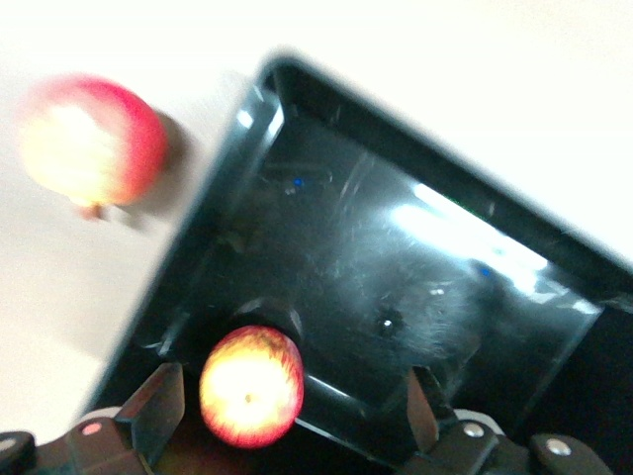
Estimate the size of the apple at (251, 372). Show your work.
Actual span ≈ 8.0 cm
Edges: (251, 325), (251, 448)
Span in the image = 448 − 325 = 123 px
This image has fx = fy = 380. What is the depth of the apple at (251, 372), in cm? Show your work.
Distance from the camera = focal length × actual span / span in the image = 380 × 8.0 / 123 = 24.7 cm
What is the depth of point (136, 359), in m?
0.243
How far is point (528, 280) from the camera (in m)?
0.300
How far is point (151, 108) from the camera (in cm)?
26.7
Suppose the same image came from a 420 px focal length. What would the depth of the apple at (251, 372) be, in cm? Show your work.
Distance from the camera = focal length × actual span / span in the image = 420 × 8.0 / 123 = 27.3 cm
